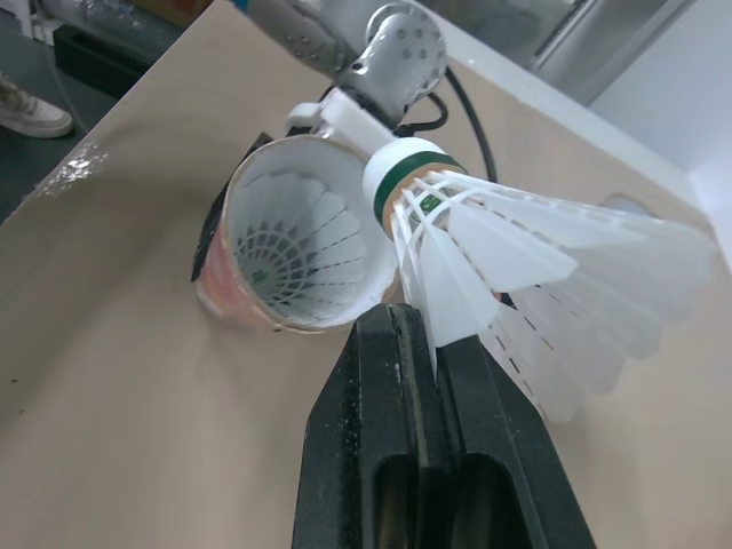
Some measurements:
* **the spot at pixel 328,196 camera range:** 21.6 centimeters
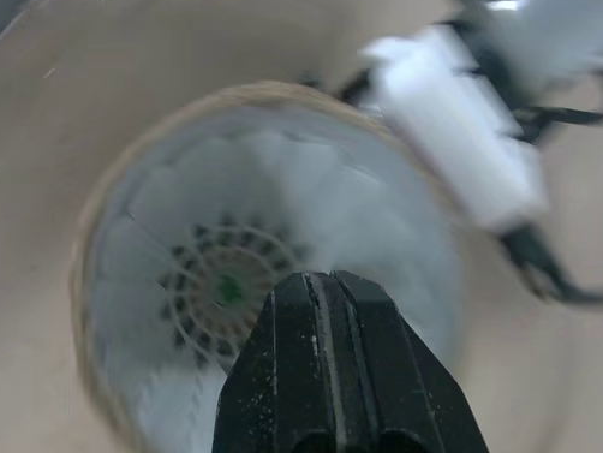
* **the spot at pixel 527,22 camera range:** 14.2 centimeters
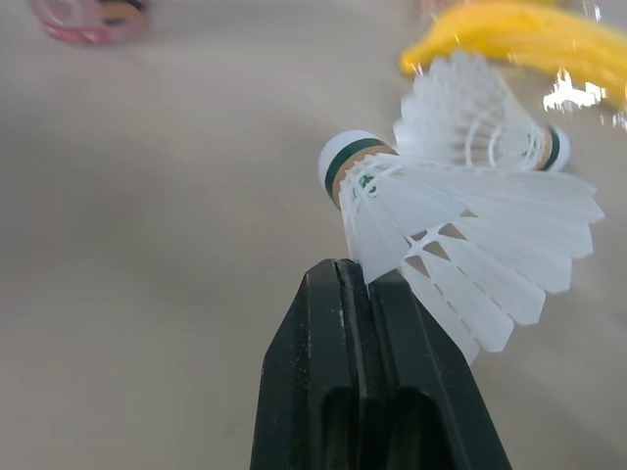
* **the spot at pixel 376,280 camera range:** 7.5 centimeters
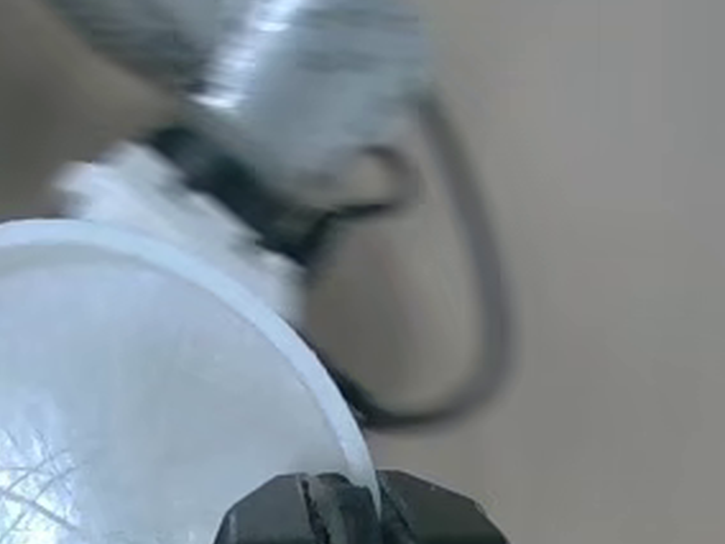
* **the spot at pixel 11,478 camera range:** 10.7 centimeters
